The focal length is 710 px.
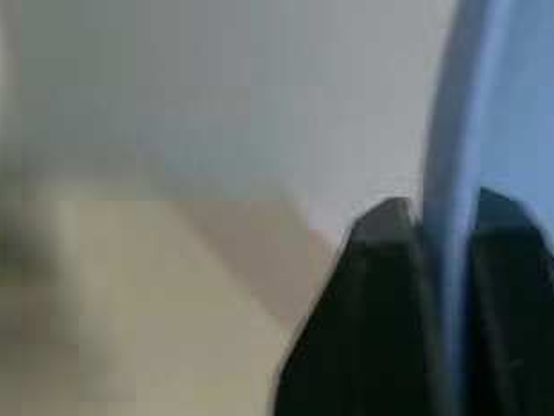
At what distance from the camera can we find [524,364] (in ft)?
0.207

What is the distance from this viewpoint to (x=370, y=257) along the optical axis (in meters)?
0.071

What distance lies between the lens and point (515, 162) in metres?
0.102

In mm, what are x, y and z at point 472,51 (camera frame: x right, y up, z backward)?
(20, 16, -71)

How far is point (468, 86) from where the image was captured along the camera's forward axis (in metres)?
0.071

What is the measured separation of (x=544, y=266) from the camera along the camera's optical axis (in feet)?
0.225

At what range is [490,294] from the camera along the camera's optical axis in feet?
0.219

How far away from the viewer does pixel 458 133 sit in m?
0.072

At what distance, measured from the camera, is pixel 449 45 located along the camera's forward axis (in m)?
0.076

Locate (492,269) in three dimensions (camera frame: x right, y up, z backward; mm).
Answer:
(21, -6, -69)

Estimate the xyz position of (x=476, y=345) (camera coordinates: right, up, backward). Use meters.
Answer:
(0.020, -0.013, -0.068)

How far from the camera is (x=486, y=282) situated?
2.67 inches
